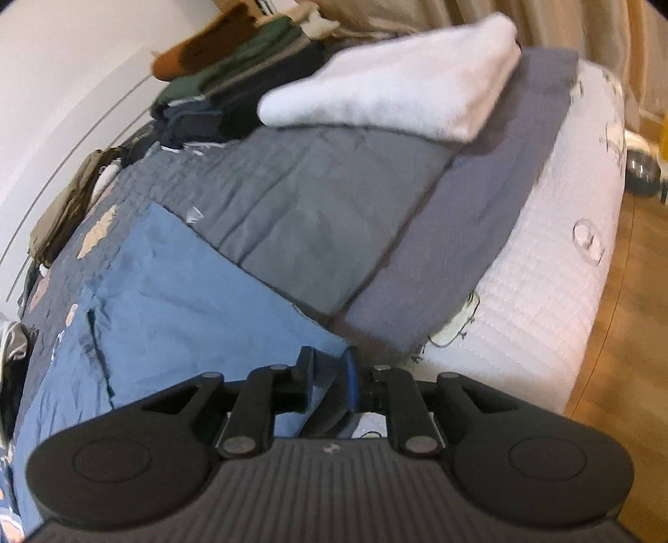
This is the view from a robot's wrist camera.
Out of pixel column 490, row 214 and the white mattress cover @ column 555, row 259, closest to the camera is the white mattress cover @ column 555, row 259.
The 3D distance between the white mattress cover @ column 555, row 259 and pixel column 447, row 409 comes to 0.17 metres.
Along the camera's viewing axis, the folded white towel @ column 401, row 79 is 0.24 metres out.
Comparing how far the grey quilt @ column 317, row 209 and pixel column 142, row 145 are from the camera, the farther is pixel column 142, row 145.
